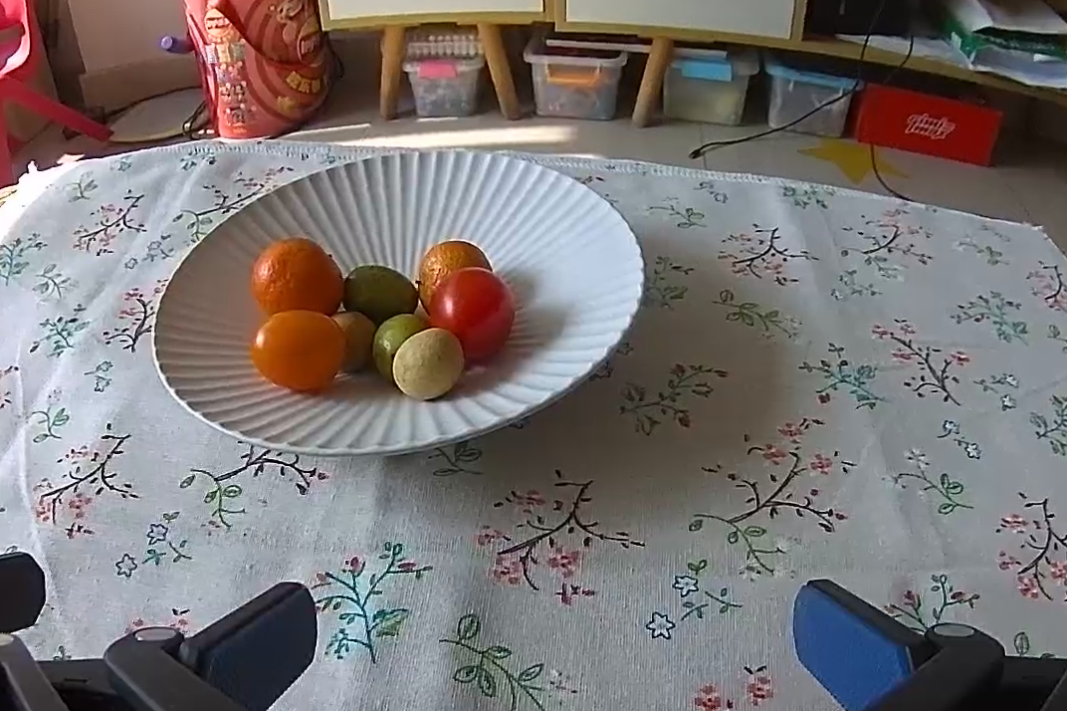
1. Is it left or right that the floral cloth near (895, 400) needs to move in order to be horizontally centred in the image?
left
2. Is the red tomato near (474, 307) sitting left or right of the floral cloth near (895, 400) in the photo?
left
3. In the image, does the floral cloth near (895, 400) appear up or down from the plate near (562, 248)?
down
